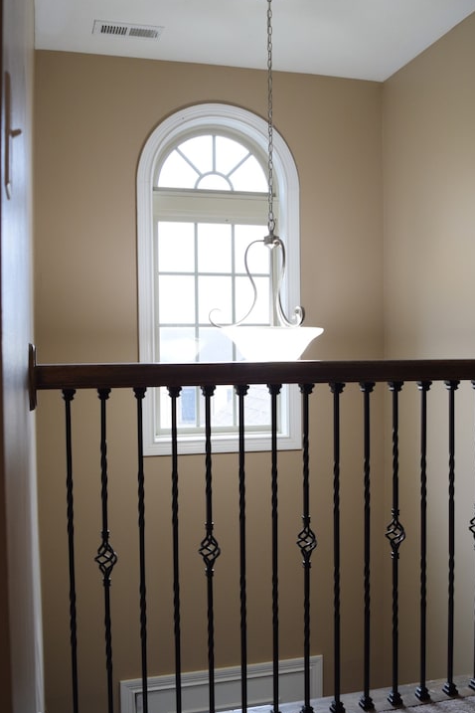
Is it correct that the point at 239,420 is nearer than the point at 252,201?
Yes

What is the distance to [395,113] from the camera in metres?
4.42

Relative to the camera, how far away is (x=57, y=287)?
411 centimetres

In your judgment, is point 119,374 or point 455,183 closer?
point 119,374

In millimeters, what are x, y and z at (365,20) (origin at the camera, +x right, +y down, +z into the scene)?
(649, -1703, 3699)

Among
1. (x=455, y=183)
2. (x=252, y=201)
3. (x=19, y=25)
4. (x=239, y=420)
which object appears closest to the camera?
(x=19, y=25)

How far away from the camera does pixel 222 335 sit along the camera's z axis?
4.49m

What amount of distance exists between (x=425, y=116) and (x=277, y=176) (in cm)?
95

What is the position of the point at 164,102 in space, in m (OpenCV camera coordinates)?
(-0.42, -1.47, 4.26)

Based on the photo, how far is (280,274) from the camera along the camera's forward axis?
14.4 feet

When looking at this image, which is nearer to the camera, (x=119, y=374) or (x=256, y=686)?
(x=119, y=374)

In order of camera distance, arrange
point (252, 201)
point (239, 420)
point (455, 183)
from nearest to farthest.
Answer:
point (239, 420) < point (455, 183) < point (252, 201)

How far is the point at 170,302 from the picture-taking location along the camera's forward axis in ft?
14.5

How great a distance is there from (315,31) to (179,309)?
5.64 feet

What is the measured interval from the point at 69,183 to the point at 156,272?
2.29 feet

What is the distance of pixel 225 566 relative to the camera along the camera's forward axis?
4.25 m

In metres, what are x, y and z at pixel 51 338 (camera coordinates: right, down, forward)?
(-1.04, -0.10, 4.07)

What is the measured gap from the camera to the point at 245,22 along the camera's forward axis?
148 inches

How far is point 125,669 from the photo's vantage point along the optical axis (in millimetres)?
4116

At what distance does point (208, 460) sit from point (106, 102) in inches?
118

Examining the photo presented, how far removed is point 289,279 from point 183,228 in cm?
72

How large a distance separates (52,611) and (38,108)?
2.78 meters

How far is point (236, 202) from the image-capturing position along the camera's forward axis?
4.50 metres
